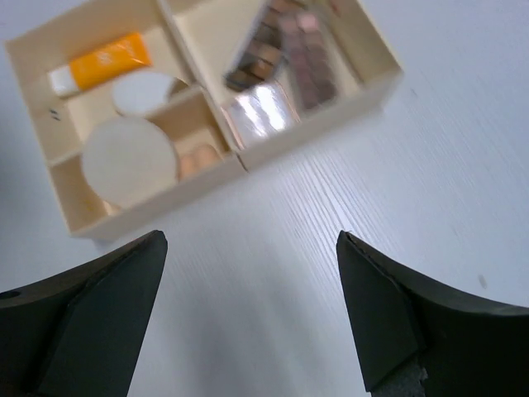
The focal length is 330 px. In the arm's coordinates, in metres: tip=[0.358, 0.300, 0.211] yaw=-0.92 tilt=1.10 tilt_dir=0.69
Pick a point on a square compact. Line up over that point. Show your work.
Square compact: at (259, 112)
Spot straight below the gripper: (273, 258)
Error right in the image ≈ -0.013 m
Error up in the image ≈ 0.149 m
Image right, in the arm's axes = (cos(yaw), sin(yaw)) = (cos(-0.92), sin(-0.92)) = (0.606, -0.796)
Image up, in the arm's axes = (-sin(yaw), cos(yaw)) = (0.796, 0.606)
Move = error right × image right + error up × image up = -0.013 × (0.606, -0.796) + 0.149 × (0.796, 0.606) = (0.111, 0.101) m
Goal = tip + move = (0.358, 0.300) + (0.111, 0.101) = (0.469, 0.401) m
Length of the move = √(0.111² + 0.101²) = 0.150 m
Already lined up (within 0.02 m)? 0.150 ≥ 0.02, so no
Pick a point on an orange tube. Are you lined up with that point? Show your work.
Orange tube: at (103, 59)
Spot straight below the gripper: (273, 258)
Error right in the image ≈ -0.196 m
Error up in the image ≈ 0.226 m
Image right, in the arm's axes = (cos(yaw), sin(yaw)) = (cos(-0.92), sin(-0.92)) = (0.606, -0.796)
Image up, in the arm's axes = (-sin(yaw), cos(yaw)) = (0.796, 0.606)
Move = error right × image right + error up × image up = -0.196 × (0.606, -0.796) + 0.226 × (0.796, 0.606) = (0.061, 0.293) m
Goal = tip + move = (0.358, 0.300) + (0.061, 0.293) = (0.419, 0.593) m
Length of the move = √(0.061² + 0.293²) = 0.299 m
Lined up (within 0.02 m)? 0.299 ≥ 0.02, so no
